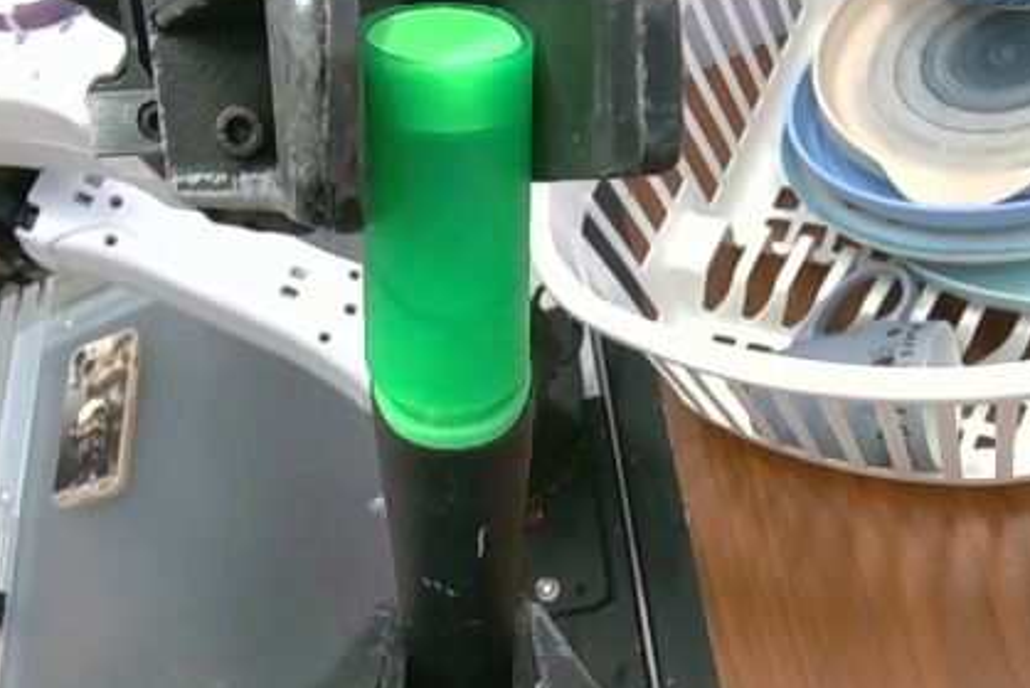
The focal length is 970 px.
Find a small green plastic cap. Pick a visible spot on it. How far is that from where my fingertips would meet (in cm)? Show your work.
Where the fingertips would meet: at (463, 610), depth ≈ 14.9 cm
Small green plastic cap: at (449, 70), depth ≈ 7.5 cm
Ahead = object depth − fingertip depth = 7.5 − 14.9 = -7.4 cm
Right of the fingertips ≈ 0.0 cm
Down from the fingertips ≈ -5.1 cm
Total distance = √(ahead² + right² + down²) = √((-7.4)² + 0.0² + (-5.1)²) = 9.0 cm
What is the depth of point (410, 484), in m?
0.102
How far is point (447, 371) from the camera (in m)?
0.092
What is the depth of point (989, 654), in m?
0.443
